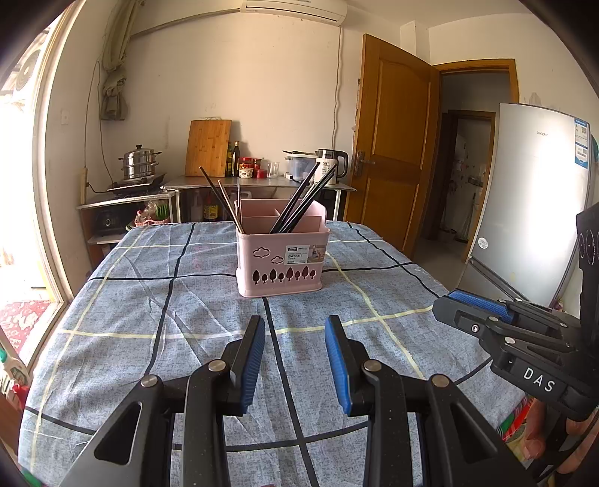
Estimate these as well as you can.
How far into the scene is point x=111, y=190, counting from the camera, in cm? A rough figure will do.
It's 101 centimetres away.
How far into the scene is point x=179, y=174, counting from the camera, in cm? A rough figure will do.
It's 149 centimetres away.
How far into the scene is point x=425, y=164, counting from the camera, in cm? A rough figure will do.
It's 158 centimetres away.
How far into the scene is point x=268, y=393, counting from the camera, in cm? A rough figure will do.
It's 22 centimetres away.
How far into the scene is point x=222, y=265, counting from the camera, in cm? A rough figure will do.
It's 45 centimetres away.
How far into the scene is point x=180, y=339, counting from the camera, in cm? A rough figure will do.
It's 27 centimetres away.
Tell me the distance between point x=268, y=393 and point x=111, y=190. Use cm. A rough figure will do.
They're about 147 centimetres apart.
